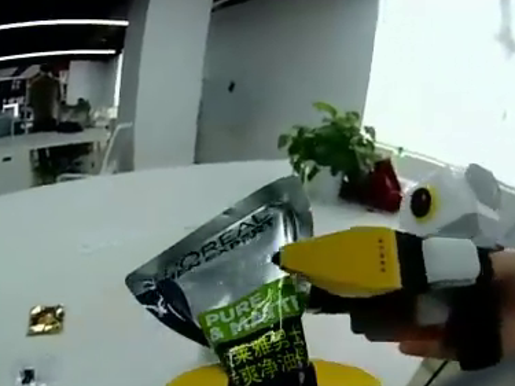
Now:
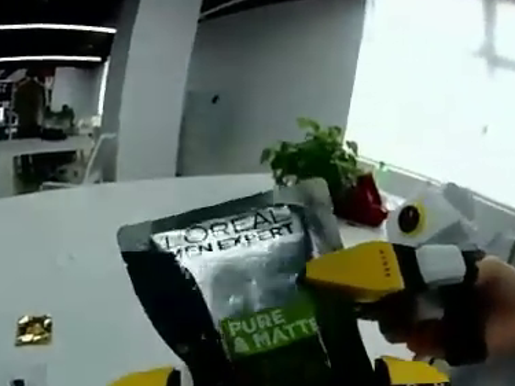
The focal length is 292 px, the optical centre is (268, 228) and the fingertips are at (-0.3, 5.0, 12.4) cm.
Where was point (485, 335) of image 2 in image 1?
[500, 336]
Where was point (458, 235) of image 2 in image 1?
[472, 228]
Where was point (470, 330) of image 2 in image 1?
[486, 330]
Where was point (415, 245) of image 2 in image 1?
[423, 234]
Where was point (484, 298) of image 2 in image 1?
[500, 295]
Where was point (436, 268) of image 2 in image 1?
[443, 267]
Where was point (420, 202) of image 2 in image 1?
[433, 185]
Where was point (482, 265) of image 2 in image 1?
[499, 261]
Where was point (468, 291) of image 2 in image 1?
[483, 290]
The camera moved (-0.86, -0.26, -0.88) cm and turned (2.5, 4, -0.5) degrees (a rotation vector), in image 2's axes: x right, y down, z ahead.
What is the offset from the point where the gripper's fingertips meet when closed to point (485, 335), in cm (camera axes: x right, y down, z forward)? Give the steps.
Match in image 1: (500, 336)
Lens distortion: too large to triangulate
Estimated depth ≈ 15.9 cm
Right of the camera ≈ 15.9 cm
Down from the camera ≈ 7.8 cm
Offset = (right, down, depth) - fingertips = (15.9, 7.8, 15.9) - (-0.3, 5.0, 12.4) = (16.2, 2.8, 3.5) cm
Between the fingers? no
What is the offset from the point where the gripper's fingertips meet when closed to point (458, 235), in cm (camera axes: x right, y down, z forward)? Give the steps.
Match in image 1: (472, 228)
Lens distortion: too large to triangulate
Estimated depth ≈ 18.7 cm
Right of the camera ≈ 14.4 cm
Down from the camera ≈ 0.5 cm
Offset = (right, down, depth) - fingertips = (14.4, 0.5, 18.7) - (-0.3, 5.0, 12.4) = (14.7, -4.5, 6.3) cm
Between the fingers? no
